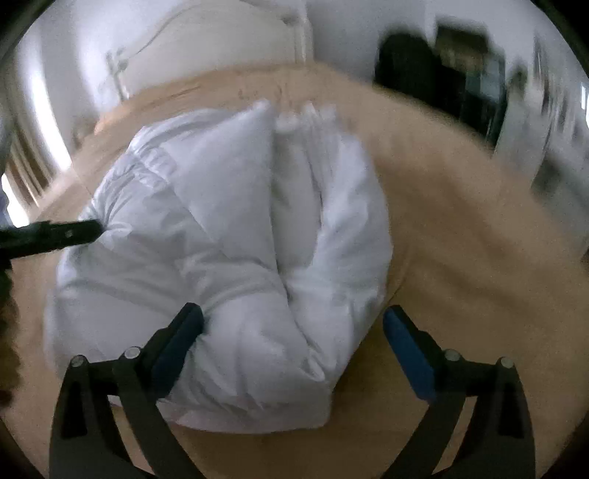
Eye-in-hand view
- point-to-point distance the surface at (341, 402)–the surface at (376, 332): 68 mm.
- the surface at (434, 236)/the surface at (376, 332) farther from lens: The surface at (434, 236).
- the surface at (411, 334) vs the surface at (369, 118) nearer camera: The surface at (411, 334).
